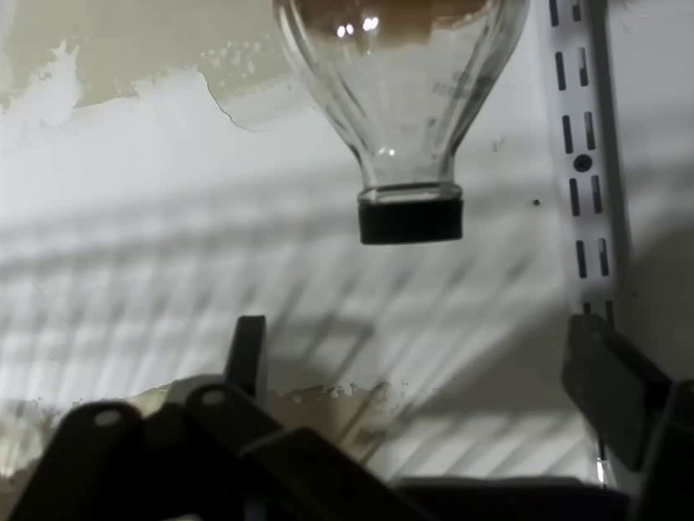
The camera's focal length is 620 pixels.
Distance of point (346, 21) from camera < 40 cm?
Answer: Yes
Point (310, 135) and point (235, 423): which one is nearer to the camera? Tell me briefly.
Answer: Going with point (235, 423).
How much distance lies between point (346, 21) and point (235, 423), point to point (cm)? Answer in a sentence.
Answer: I get 11.0 cm.
